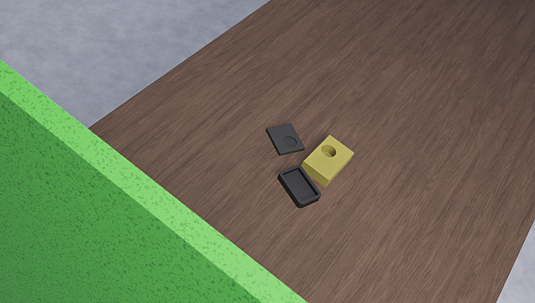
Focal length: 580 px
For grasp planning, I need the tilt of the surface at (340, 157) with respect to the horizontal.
around 0°
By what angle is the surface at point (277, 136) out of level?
around 0°
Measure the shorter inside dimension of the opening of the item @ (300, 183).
around 1.5 inches
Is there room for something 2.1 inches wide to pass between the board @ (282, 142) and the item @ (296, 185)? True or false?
false
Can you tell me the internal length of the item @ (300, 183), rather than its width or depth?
around 2.5 inches
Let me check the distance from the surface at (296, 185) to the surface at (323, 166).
around 2.4 inches
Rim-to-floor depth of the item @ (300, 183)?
around 0.3 inches
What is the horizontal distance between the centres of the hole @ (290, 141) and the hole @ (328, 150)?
around 2.9 inches
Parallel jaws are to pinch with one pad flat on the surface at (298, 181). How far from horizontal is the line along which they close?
around 90°
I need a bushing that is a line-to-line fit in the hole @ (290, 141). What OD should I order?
around 1.1 inches
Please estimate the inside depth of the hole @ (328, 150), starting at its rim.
around 0.8 inches
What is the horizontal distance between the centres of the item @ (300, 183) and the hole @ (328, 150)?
around 3.7 inches
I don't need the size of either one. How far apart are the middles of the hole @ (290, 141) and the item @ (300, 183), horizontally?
around 3.9 inches
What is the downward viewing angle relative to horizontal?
around 50°
